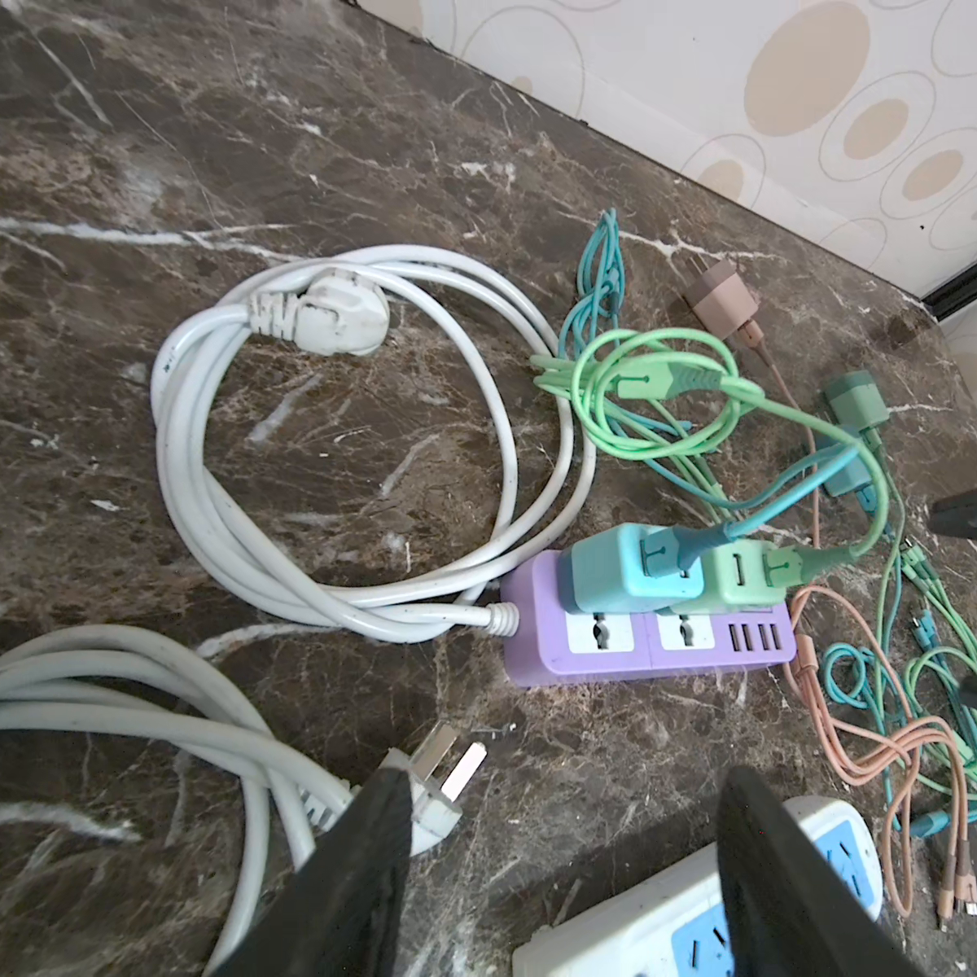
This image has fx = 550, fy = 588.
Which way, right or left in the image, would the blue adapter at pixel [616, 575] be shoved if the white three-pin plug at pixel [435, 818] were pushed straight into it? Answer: right
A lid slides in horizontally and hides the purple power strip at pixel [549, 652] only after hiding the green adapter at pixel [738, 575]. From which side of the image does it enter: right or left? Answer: right
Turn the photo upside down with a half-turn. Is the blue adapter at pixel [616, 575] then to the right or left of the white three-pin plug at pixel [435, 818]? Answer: left
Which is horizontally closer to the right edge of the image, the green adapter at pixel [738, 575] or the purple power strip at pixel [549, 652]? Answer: the green adapter
